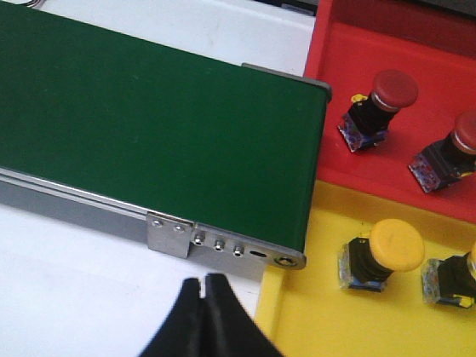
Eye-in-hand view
Operator: In a coordinate system for this image where y increases upward, would the red button at 395,89 get a lower y value than the yellow button at 397,247?
Robot: no
Operator: Which half of the photo would a careless crop have to discard to lose the part of the yellow tray at 387,349, left or right?
Robot: right
